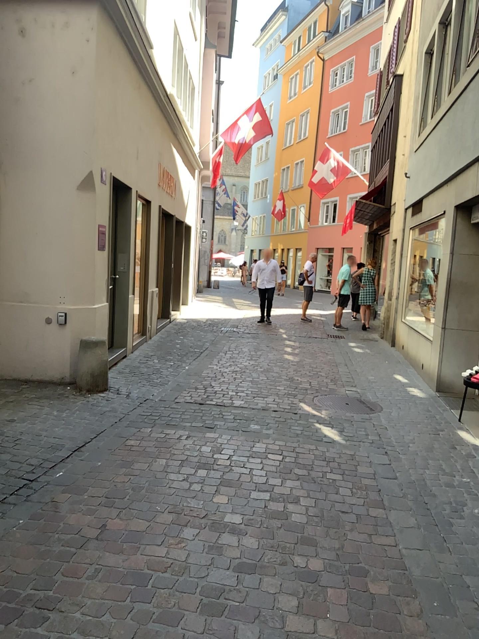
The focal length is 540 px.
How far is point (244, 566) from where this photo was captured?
2490 mm

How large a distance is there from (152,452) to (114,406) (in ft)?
3.93

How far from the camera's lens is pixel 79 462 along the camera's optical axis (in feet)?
11.9

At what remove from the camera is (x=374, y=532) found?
9.63 ft

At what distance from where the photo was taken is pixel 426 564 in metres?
2.66

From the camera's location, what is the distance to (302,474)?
12.0ft

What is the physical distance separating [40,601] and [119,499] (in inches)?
37.7

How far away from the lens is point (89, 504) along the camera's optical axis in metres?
3.01

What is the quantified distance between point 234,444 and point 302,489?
34.4 inches

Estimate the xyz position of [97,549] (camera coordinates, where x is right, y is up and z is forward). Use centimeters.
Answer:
(-68, -110, 255)

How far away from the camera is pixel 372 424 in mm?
4902

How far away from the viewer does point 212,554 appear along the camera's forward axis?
101 inches

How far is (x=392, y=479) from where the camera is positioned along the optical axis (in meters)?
3.70

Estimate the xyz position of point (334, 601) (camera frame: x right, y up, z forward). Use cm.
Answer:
(40, -122, 229)

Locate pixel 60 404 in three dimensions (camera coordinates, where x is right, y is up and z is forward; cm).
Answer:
(-164, -79, 487)
